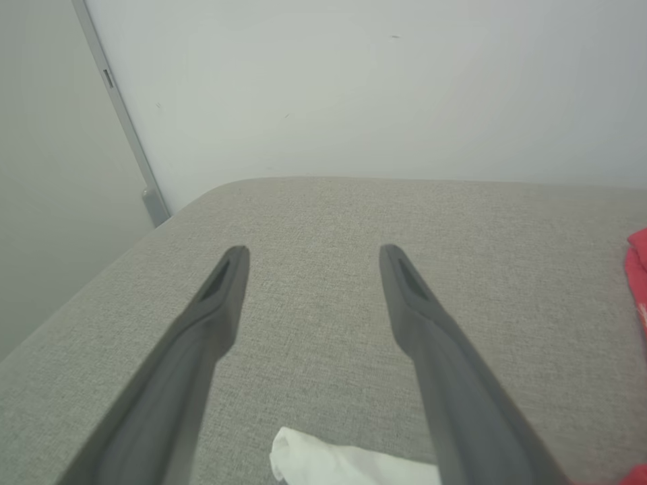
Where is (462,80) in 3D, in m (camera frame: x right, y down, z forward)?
(0.222, -0.260, 0.513)

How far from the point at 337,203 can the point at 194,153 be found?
0.50 metres

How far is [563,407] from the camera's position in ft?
0.58

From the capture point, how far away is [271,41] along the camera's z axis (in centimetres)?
56.4

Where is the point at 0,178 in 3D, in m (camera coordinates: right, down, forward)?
(-0.539, -0.107, 0.525)

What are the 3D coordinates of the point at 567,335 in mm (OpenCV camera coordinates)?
(158, 60, 210)

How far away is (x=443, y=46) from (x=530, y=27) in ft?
0.40

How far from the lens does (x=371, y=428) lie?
7.30 inches

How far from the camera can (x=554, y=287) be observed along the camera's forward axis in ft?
0.80

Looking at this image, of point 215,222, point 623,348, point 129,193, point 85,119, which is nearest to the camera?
point 623,348

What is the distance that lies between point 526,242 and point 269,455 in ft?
0.87

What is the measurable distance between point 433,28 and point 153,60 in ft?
1.77

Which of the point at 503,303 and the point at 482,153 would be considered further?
the point at 482,153

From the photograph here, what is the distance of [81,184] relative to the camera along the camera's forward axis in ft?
2.17

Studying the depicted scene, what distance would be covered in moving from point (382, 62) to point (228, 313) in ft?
1.84

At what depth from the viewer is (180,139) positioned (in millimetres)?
744

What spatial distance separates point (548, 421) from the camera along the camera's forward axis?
0.569 ft

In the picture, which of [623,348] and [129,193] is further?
[129,193]

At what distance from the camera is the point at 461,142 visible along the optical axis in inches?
22.37

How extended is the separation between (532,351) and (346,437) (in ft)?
0.41

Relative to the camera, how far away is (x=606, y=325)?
0.692 feet

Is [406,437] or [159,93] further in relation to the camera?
[159,93]

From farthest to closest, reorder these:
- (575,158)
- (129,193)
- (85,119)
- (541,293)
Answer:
(129,193), (85,119), (575,158), (541,293)
